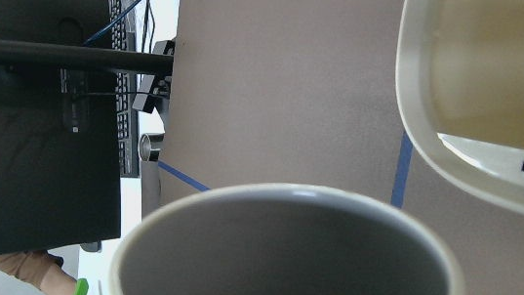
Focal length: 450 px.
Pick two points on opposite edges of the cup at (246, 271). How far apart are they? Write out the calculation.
Actual size ≈ 8.4 cm
Endpoints: (110, 271), (460, 271)
Apparent size = 460 − 110 = 350 px
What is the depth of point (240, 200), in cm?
14.8
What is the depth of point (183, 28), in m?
0.635
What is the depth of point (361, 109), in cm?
38.6
